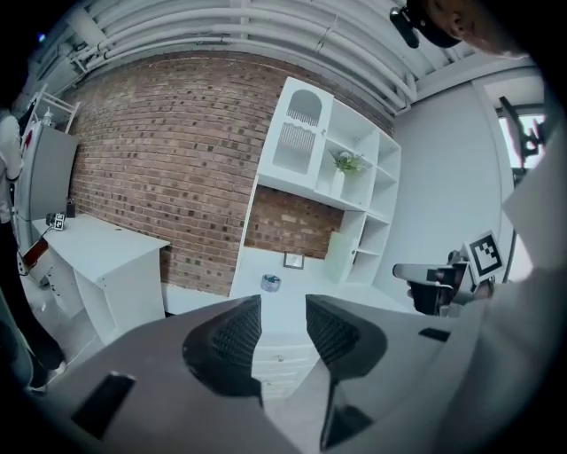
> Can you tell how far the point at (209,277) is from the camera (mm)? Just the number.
937
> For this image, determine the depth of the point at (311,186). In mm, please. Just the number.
667
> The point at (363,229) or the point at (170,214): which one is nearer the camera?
point at (170,214)
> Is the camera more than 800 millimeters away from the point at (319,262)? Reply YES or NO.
YES.
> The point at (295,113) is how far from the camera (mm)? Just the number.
593
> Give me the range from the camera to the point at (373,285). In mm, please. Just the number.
946
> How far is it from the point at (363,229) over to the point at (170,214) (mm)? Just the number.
1588
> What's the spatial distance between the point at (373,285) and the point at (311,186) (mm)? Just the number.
961
